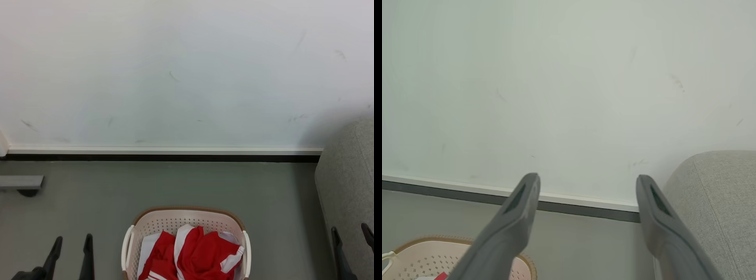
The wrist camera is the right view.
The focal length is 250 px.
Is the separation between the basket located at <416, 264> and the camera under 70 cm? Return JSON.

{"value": true}

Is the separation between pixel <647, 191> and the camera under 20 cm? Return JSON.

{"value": true}

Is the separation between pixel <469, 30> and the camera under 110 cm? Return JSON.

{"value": true}

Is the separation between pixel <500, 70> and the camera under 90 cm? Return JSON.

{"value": true}

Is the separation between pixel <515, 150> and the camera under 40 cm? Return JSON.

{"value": false}

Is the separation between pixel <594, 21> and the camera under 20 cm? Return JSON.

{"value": false}

